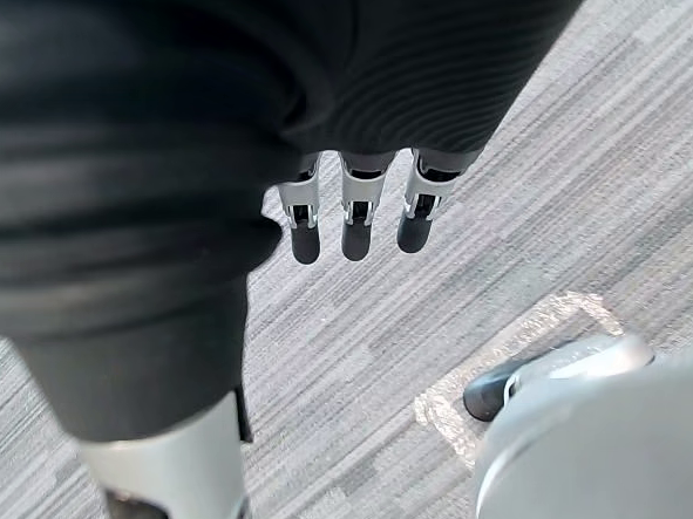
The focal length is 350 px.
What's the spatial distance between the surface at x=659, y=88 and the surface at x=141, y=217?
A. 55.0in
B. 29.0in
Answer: B
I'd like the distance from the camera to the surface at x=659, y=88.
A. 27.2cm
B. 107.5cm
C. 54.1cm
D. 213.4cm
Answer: C
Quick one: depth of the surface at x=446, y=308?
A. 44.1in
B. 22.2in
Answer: B
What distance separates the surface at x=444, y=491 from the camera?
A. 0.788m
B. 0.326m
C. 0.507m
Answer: C
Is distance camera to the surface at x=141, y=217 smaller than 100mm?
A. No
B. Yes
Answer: B
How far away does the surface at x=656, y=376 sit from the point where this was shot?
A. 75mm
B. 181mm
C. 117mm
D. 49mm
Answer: B
